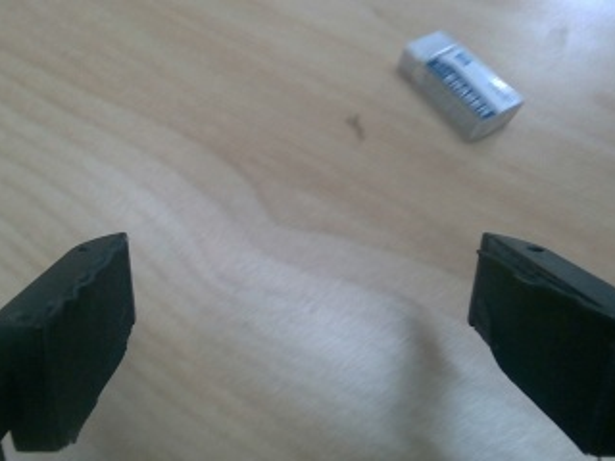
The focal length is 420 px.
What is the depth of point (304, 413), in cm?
10.9
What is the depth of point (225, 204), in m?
0.14
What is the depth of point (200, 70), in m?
0.17
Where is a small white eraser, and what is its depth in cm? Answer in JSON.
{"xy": [475, 100], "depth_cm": 14.0}
